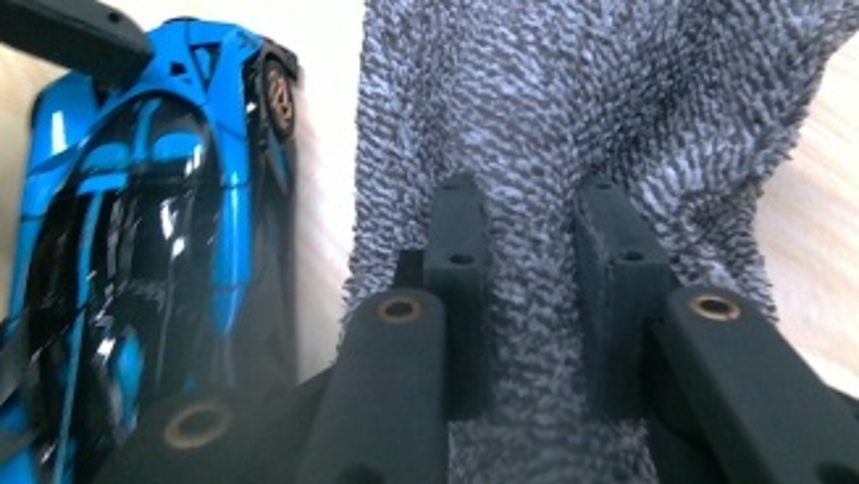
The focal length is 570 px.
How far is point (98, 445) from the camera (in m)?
0.114
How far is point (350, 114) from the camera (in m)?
0.171
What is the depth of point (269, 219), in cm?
14.3
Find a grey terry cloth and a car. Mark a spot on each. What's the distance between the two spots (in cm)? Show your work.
Grey terry cloth: pixel (605, 43), depth ~ 10.1 cm
Car: pixel (151, 316), depth ~ 12.0 cm
Difference in the image plane ~ 10.6 cm
Depth difference = 12.0 - 10.1 = 1.9 cm
Distance = sqrt(difference in the image plane**2 + depth difference**2) = sqrt(10.6**2 + 1.9**2) = 10.8 cm
